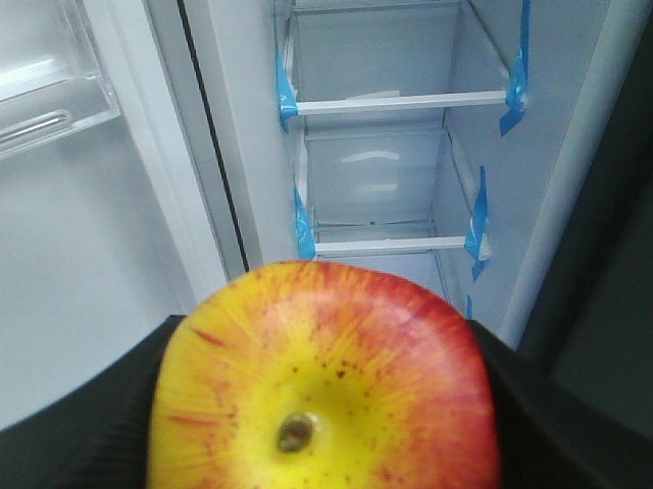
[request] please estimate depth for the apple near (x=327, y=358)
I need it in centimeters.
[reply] 8.3 cm
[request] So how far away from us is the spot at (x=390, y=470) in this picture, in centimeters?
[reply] 6.1 cm
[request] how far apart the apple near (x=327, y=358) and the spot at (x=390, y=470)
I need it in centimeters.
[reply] 2.5 cm
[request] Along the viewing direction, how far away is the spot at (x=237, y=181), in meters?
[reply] 0.421 m
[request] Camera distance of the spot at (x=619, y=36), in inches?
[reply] 16.5 in
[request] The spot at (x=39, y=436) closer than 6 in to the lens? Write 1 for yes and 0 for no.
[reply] 1
